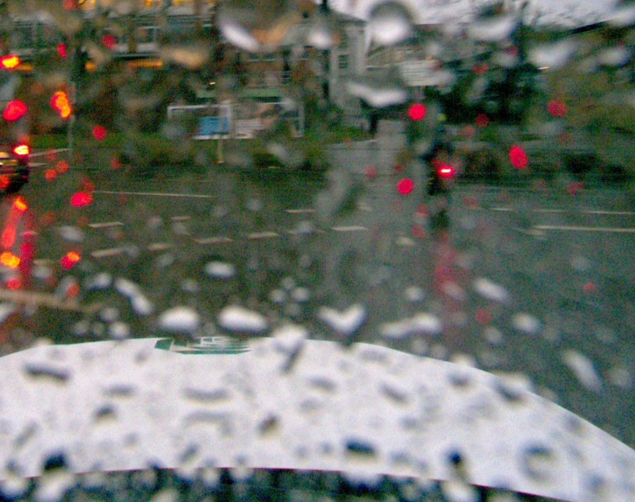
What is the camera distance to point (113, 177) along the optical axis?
19.6m

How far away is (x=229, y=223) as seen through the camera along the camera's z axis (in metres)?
8.88

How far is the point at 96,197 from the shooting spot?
11863 mm

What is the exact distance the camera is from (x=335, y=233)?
8.30 m

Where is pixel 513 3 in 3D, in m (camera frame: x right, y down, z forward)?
(14.59, -18.52, 44.39)

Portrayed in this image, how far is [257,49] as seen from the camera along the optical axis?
177 ft

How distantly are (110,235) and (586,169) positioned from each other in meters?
14.2

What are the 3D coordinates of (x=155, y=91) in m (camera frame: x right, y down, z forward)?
(-10.99, -10.50, 36.64)

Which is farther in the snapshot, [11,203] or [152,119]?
[152,119]

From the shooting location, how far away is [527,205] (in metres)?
11.4

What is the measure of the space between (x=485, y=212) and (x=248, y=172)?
9.59 meters

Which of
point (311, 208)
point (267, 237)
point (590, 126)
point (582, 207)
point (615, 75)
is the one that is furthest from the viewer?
point (590, 126)

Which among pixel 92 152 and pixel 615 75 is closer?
pixel 615 75

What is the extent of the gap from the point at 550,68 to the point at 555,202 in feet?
108

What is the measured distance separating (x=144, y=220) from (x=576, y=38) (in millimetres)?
36307

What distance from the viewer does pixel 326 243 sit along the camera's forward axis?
7.61m

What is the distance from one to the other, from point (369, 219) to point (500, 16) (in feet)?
142

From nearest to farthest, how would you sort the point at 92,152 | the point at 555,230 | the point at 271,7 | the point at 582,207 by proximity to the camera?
1. the point at 555,230
2. the point at 582,207
3. the point at 92,152
4. the point at 271,7

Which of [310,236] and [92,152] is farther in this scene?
[92,152]

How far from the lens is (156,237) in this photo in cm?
768

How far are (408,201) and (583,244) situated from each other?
2.95m

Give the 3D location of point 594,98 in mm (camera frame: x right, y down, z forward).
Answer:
(15802, -9081, 36733)

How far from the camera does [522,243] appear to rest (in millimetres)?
8006
